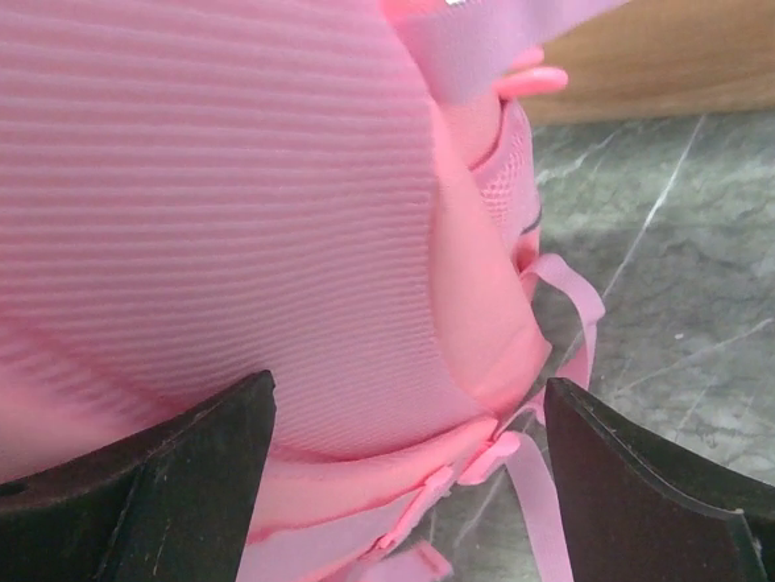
(1) Hey, is the pink strap at [485, 38] within 4 cm of your fingertips right now?
Solution: no
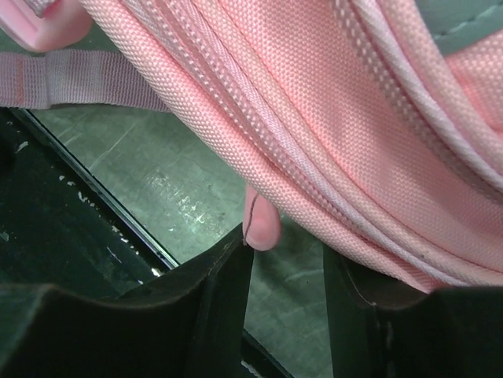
(2) Hey, is the pink strap at [70, 76] within 20 cm of your fingertips right now?
Solution: yes
